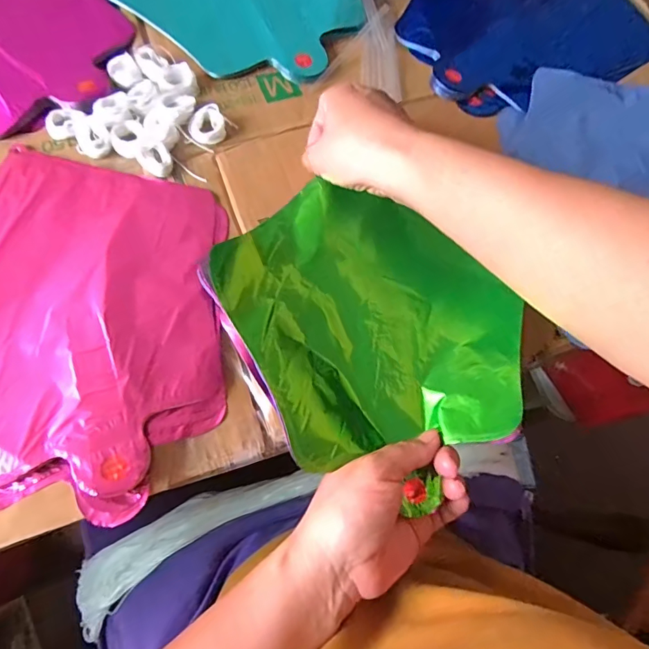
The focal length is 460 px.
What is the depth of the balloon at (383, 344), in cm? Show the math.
Edge pixels: (215, 303), (524, 305)
Actual size ≈ 22.1 cm
Size in the image = √((524 − 215)² + (305 − 303)²) = 309 px
Distance = focal length × actual size ÷ size in the image = 460 × 22.1 ÷ 309 = 32.9 cm
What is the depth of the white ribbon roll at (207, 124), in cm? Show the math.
Edge pixels: (210, 103), (210, 146)
Actual size ≈ 3.5 cm
Size in the image = 146 − 103 = 43 px
Distance = focal length × actual size ÷ size in the image = 460 × 3.5 ÷ 43 = 37.4 cm
